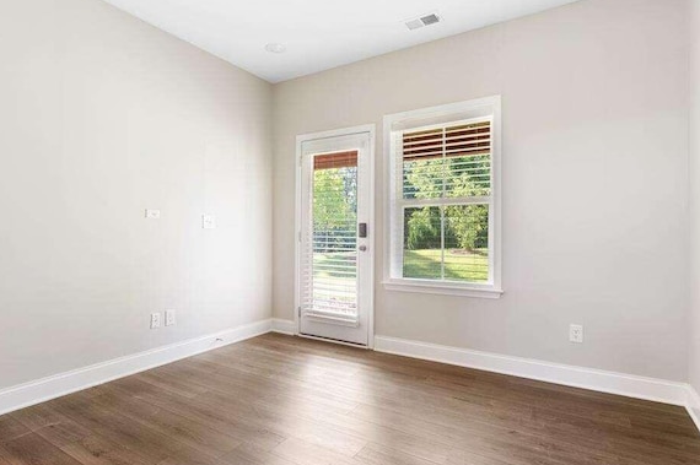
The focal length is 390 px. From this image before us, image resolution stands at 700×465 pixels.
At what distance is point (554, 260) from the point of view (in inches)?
120

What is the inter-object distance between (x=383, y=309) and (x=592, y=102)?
94.6 inches

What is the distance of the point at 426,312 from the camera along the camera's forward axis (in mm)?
3563

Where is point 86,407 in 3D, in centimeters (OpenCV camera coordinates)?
(-170, 113, 246)

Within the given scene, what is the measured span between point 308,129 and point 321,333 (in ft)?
7.26

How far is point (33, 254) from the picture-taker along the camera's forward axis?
2508 mm

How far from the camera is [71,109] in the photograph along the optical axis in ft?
8.90

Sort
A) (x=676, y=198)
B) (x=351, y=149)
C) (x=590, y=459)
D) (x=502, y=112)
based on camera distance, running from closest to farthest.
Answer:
(x=590, y=459), (x=676, y=198), (x=502, y=112), (x=351, y=149)

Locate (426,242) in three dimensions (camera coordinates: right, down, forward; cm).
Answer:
(70, 9, 360)

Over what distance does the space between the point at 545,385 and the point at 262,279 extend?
293 centimetres

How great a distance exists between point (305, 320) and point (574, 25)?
3.57 m

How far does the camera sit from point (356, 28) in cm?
336

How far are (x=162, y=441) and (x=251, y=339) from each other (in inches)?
80.4

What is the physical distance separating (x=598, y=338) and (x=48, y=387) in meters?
3.87

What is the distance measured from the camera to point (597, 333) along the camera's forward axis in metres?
2.91

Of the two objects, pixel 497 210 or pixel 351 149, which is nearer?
pixel 497 210

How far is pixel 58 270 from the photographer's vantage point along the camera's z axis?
264cm

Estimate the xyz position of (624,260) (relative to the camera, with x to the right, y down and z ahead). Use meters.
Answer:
(1.94, 0.20, 2.83)

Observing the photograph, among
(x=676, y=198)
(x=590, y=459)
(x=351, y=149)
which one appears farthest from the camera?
(x=351, y=149)

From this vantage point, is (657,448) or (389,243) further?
(389,243)

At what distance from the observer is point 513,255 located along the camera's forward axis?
3.21 metres

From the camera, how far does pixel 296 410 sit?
247 cm

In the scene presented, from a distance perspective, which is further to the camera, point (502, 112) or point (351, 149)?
point (351, 149)
